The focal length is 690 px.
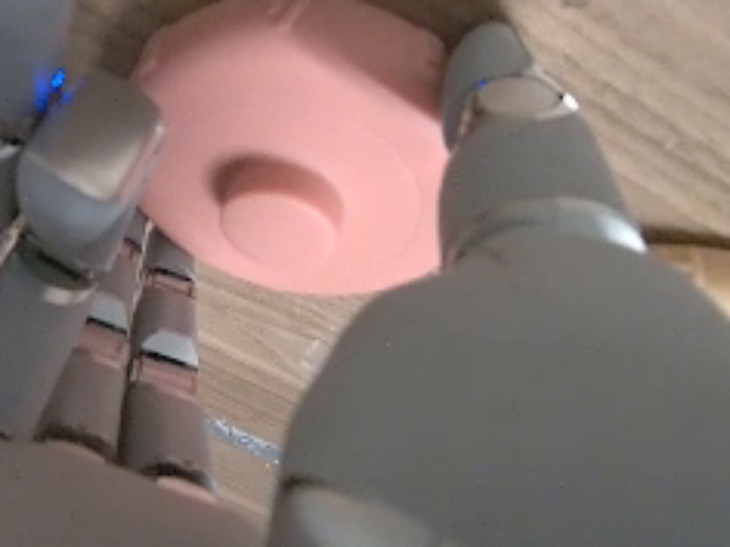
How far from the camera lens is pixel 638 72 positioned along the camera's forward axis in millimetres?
149

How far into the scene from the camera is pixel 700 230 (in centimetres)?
18.3

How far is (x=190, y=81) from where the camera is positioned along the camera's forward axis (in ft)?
0.40

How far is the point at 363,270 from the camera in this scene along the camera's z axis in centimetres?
14.8

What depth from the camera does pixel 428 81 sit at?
0.13 metres

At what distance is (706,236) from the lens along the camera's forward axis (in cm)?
18.4

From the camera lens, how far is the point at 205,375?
0.912 feet

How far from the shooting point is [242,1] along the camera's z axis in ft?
0.41
